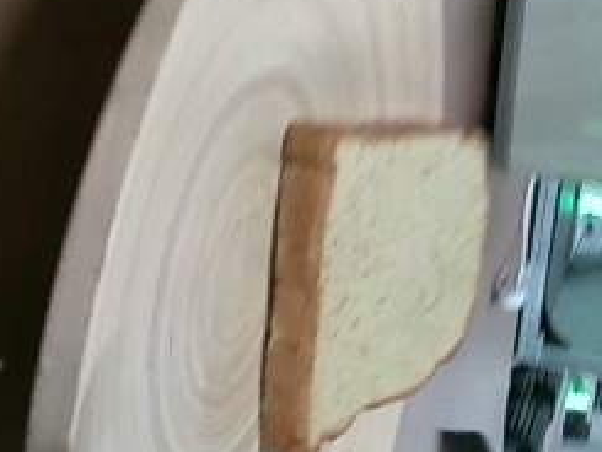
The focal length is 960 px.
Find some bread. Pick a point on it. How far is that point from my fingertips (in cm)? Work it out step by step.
Where the fingertips would meet: at (166, 451), depth: about 16.4 cm
Bread: at (379, 229), depth: about 31.3 cm
Ahead = object depth - fingertip depth = 31.3 - 16.4 = 14.9 cm
Right of the fingertips: about 6.1 cm
Down from the fingertips: about -1.7 cm
Total distance = sqrt(ahead^2 + right^2 + down^2) = sqrt(14.9^2 + 6.1^2 + (-1.7)^2) = 16.2 cm
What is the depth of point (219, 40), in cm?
22.1
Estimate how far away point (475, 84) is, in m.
0.767
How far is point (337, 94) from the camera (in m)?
0.320
